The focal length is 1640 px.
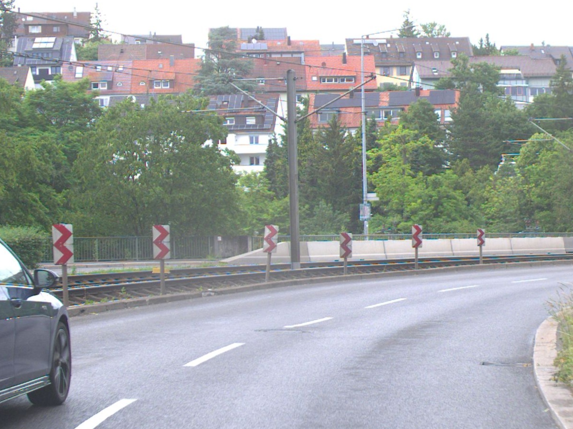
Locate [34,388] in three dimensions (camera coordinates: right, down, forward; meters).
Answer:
(-1.75, 1.20, 11.38)

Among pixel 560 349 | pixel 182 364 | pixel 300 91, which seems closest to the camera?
pixel 182 364

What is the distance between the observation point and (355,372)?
15.8 m

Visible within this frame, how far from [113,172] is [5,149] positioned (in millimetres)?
8392

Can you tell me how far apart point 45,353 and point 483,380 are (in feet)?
16.4

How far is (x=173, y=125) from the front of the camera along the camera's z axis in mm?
68052

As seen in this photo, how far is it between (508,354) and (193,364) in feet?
13.7

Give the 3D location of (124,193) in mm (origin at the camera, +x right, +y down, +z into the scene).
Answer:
(-6782, -878, 68669)

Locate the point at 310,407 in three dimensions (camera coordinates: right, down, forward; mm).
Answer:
(184, 1489, 12642)

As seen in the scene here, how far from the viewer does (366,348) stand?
18.8 m

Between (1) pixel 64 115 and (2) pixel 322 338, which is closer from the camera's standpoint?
(2) pixel 322 338

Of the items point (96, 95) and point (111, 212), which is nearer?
point (111, 212)

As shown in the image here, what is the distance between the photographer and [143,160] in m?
67.3

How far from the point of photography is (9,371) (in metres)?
10.7

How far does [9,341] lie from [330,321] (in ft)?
43.3

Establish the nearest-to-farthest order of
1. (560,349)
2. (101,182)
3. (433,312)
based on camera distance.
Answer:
(560,349), (433,312), (101,182)

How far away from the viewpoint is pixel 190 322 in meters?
22.6

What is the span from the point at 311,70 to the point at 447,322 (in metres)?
23.2

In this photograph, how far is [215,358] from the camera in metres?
16.8

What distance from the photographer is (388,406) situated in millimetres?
13003

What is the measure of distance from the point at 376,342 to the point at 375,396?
19.9ft

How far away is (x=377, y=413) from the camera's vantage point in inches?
485
